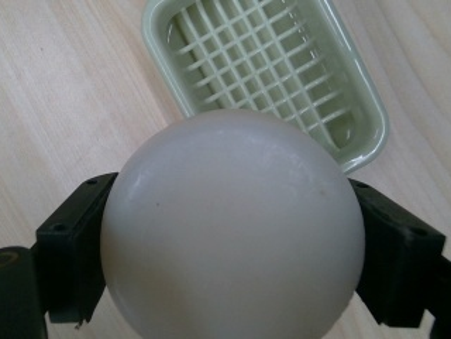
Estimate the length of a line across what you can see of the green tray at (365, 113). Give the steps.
Actual size: about 12.0 cm
Edges: (142, 17), (380, 102)
Apparent size = sqrt((380 - 142)^2 + (102 - 17)^2) = 253 px
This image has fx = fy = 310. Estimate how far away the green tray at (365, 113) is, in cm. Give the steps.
Depth = focal length * actual size / apparent size = 310 * 12.0 / 253 = 14.7 cm
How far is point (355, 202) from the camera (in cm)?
7.5
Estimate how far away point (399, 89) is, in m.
0.172
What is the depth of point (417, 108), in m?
0.172
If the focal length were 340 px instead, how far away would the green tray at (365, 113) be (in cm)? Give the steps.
Depth = focal length * actual size / apparent size = 340 * 12.0 / 253 = 16.1 cm
